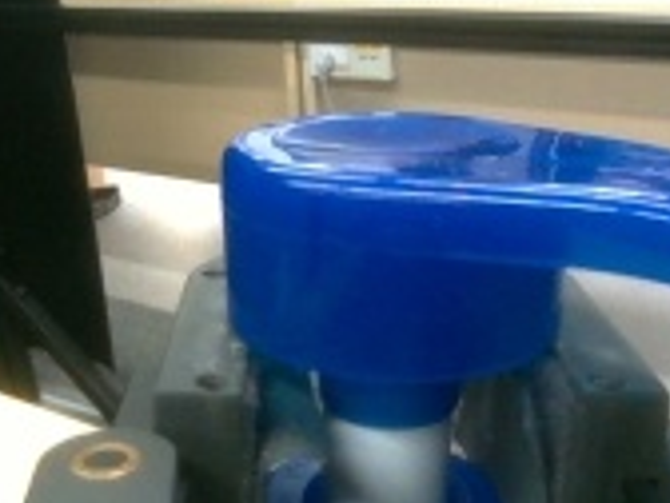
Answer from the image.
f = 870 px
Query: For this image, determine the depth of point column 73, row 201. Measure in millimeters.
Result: Its depth is about 1399 millimeters.
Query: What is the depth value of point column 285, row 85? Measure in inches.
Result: I'd say 67.2 inches.
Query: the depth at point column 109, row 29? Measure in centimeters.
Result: I'd estimate 125.7 centimeters.
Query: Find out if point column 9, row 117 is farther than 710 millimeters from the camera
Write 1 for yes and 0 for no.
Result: 1
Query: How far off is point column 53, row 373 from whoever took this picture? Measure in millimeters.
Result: 1690 millimeters from the camera.
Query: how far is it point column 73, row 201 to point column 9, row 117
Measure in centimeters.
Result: It comes to 17.1 centimeters.
